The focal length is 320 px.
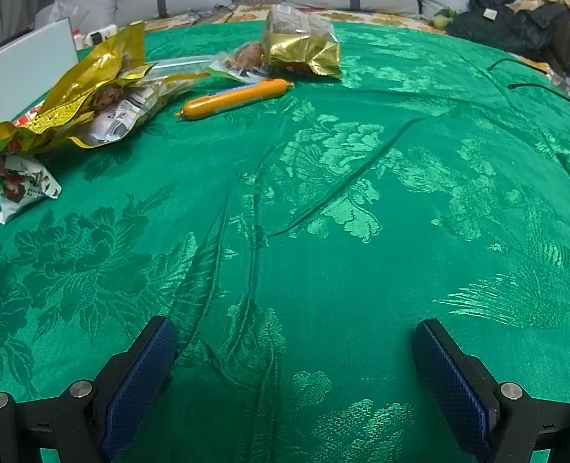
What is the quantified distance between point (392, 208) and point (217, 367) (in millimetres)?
114

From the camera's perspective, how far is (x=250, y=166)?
18.9 cm

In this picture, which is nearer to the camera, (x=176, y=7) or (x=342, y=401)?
(x=342, y=401)

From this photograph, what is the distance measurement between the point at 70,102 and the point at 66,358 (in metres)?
0.179

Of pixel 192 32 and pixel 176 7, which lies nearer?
pixel 192 32

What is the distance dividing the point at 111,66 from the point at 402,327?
27.1cm

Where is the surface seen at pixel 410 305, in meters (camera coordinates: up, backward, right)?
(-0.030, -0.123, 0.051)

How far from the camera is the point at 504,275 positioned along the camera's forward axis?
12.8 centimetres

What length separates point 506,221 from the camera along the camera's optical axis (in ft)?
0.501

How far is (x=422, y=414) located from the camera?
0.301 ft

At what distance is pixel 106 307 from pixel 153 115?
0.177 m

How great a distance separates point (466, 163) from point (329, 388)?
17.2cm

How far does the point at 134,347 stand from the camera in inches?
3.44

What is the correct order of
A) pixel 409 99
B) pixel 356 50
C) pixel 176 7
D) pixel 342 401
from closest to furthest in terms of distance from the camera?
1. pixel 342 401
2. pixel 409 99
3. pixel 356 50
4. pixel 176 7

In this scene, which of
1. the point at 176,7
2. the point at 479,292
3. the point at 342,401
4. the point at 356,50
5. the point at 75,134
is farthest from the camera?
the point at 176,7

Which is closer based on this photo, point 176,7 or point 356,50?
point 356,50

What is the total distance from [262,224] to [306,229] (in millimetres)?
21

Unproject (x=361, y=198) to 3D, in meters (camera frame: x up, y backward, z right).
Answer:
(0.018, -0.167, 0.040)

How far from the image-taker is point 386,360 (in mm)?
107

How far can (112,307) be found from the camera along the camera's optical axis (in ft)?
0.407

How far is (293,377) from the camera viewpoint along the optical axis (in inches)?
4.13

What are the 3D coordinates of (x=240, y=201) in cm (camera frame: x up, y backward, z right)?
(1.6, -16.8, -2.3)

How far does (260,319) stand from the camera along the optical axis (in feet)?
0.398
